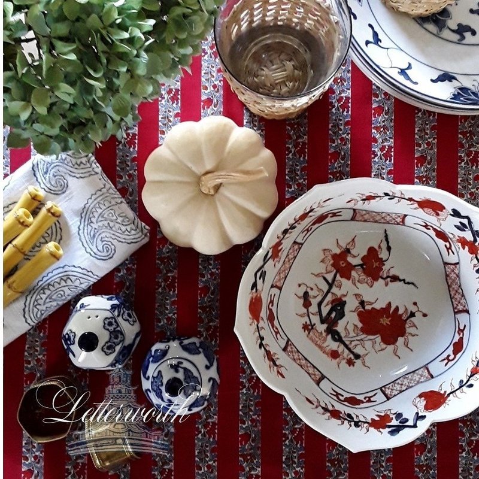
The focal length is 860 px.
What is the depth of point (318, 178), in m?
0.697
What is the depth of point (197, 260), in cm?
69.8
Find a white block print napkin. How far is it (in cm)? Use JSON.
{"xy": [75, 232], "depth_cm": 69.1}
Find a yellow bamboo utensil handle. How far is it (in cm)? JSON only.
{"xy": [31, 271], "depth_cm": 66.7}
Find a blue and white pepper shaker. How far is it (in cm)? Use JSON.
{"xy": [180, 375], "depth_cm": 65.8}
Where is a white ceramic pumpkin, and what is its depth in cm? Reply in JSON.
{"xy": [210, 184], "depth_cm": 64.6}
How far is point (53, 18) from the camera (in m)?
0.478
